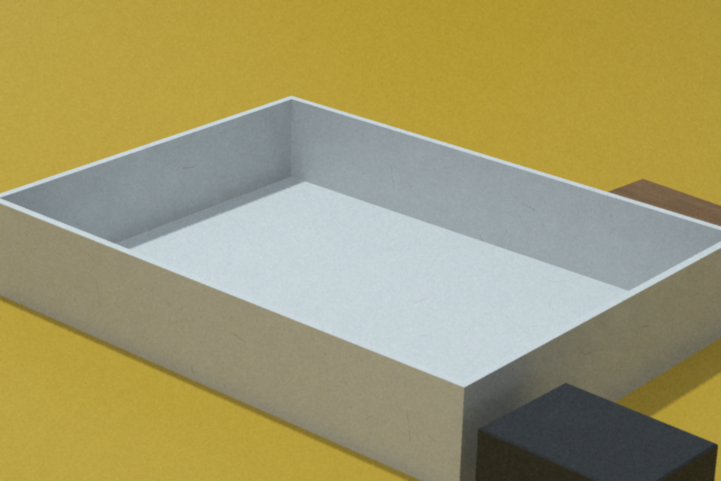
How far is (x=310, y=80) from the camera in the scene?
4.006 feet

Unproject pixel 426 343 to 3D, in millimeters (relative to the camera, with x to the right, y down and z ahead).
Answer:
(29, 46, 867)

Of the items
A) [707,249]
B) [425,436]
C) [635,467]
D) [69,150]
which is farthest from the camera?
[69,150]

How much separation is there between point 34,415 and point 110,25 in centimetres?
56.6

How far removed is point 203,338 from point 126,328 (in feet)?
0.162

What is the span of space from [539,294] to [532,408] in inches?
7.45

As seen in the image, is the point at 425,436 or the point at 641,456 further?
the point at 425,436

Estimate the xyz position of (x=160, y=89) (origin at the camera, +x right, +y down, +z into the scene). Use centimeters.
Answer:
(-12.4, -9.4, 119.9)

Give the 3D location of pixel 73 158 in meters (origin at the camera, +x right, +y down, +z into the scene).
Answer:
(-0.161, -0.046, 1.083)

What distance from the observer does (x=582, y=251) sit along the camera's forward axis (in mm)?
938

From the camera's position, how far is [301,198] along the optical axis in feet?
3.369

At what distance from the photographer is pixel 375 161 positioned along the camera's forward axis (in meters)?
1.011

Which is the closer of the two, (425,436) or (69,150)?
(425,436)

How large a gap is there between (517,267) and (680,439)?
0.244 meters

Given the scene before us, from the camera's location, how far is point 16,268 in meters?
0.896

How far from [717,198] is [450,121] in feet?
0.599

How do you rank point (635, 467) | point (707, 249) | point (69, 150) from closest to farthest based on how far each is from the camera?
point (635, 467) → point (707, 249) → point (69, 150)

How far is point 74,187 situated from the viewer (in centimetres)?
93.2

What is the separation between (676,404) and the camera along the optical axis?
2.707 ft

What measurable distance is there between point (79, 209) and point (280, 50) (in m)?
0.367

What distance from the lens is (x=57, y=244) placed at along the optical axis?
0.871 metres

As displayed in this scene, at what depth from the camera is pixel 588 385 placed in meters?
0.804

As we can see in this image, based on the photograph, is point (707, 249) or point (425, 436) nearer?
point (425, 436)
